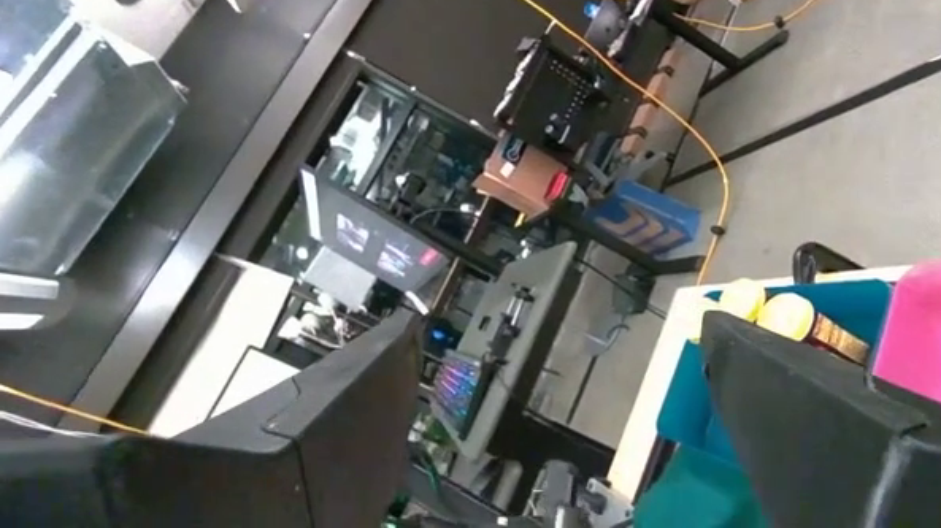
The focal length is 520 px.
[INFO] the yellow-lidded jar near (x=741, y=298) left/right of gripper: Right
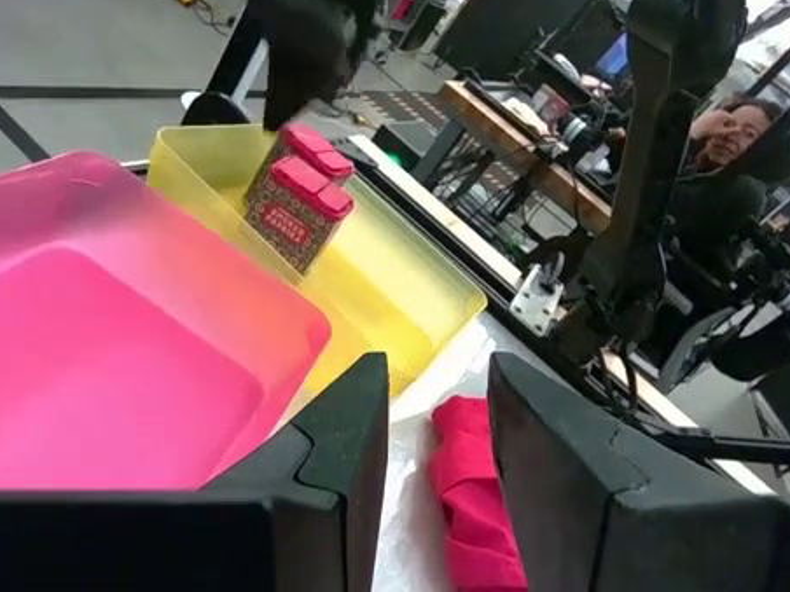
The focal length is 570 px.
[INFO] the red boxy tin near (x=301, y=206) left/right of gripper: Left
